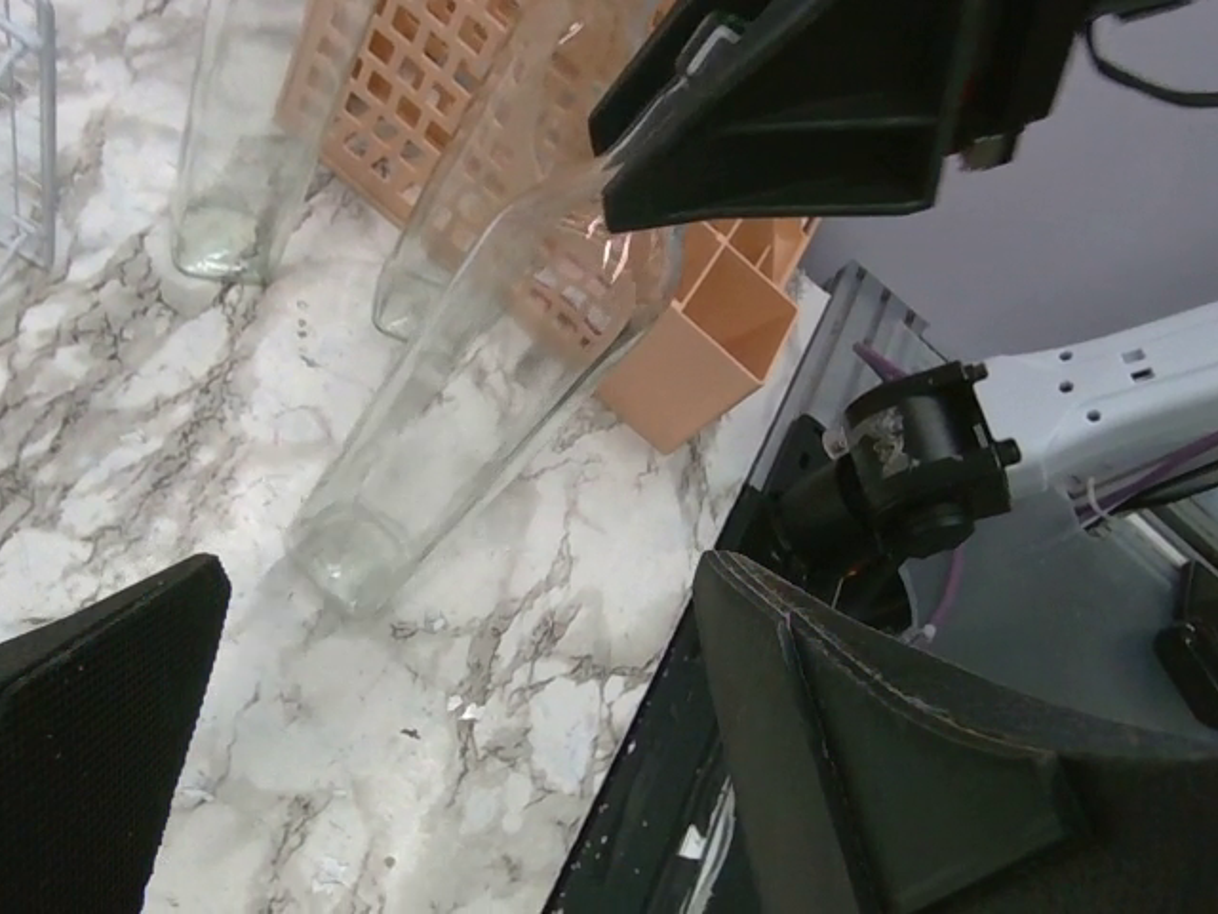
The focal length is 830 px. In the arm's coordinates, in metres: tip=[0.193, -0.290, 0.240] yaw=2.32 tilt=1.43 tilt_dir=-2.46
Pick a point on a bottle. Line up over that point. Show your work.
Bottle: at (269, 71)
Going straight down, the gripper lands at: (224, 785)
Error right in the picture ≈ -0.048 m (measured parallel to the ground, though from here the point appears right of the landing spot)
Error up in the picture ≈ 0.247 m
Picture right, in the arm's axes = (cos(yaw), sin(yaw)) = (cos(2.32), sin(2.32)) = (-0.681, 0.732)
Picture up, in the arm's axes = (-sin(yaw), cos(yaw)) = (-0.732, -0.681)
Move = error right · picture right + error up · picture up = -0.048 · (-0.681, 0.732) + 0.247 · (-0.732, -0.681) = (-0.148, -0.203) m
New position = tip + move = (0.193, -0.290) + (-0.148, -0.203) = (0.045, -0.493) m
Distance to move = √((-0.148)² + (-0.203)²) = 0.251 m
Lined up already (within 0.02 m)? 0.251 ≥ 0.02, so no
